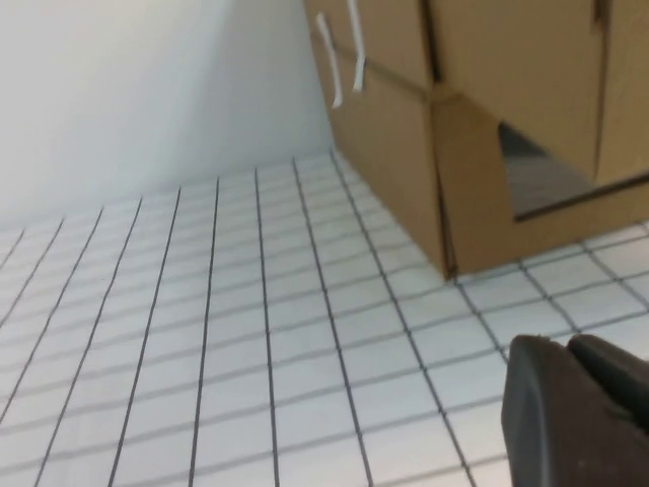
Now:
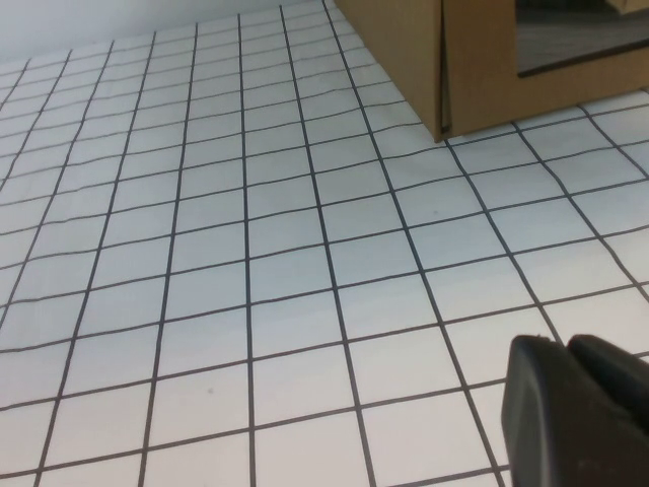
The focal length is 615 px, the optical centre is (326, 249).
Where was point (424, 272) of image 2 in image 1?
[445, 412]
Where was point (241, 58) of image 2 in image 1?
[259, 209]
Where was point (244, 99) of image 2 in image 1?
[264, 247]
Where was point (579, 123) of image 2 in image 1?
[580, 258]
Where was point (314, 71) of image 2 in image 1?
[327, 218]
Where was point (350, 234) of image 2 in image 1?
[369, 374]
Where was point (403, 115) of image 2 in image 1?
[412, 256]
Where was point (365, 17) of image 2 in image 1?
[371, 169]
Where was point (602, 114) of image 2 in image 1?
[601, 248]
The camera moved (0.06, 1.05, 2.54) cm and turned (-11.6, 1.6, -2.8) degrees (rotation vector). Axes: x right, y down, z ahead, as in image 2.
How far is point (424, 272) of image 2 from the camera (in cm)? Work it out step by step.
Same point in image 1: (445, 412)
Lens distortion: small
Corrected for the turn = (445, 412) rotated by (11.6, -1.6, 2.8) degrees = (419, 288)
Parallax in y = 288 − 272 = 16 px
Pixels from centre = 288 − 249 = 39 px
Depth = (focal length × move down − pixels from centre × move ahead) ÷ parallax = (615 × 1.05 − 39 × 2.54) ÷ 16 = (645.75 − 99.06) ÷ 16 = 546.69 ÷ 16 = 34.2 cm
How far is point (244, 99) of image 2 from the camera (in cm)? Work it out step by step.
Same point in image 1: (264, 247)
Lens distortion: small
Corrected for the turn = (264, 247) rotated by (11.6, -1.6, 2.8) degrees = (248, 117)
Parallax in y = 117 − 99 = 18 px
Pixels from centre = 117 − 249 = -132 px
Depth = (focal length × move down − pixels from centre × move ahead) ÷ parallax = (615 × 1.05 − (-132) × 2.54) ÷ 18 = (645.75 − (-335.28)) ÷ 18 = 981.03 ÷ 18 = 54.5 cm
